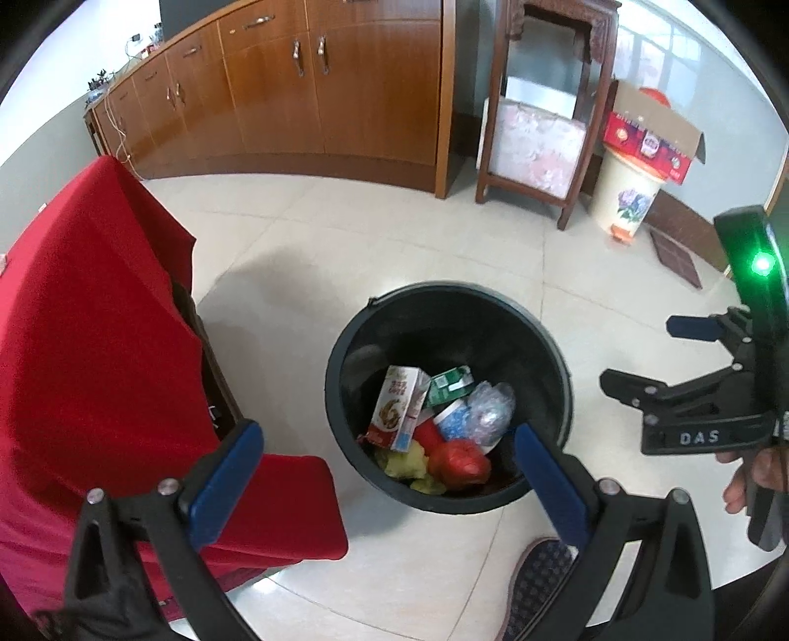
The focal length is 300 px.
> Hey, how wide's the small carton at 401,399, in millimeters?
57 millimeters
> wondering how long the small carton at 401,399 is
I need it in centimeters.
10.9 centimeters
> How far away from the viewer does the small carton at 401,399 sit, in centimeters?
37.8 centimeters
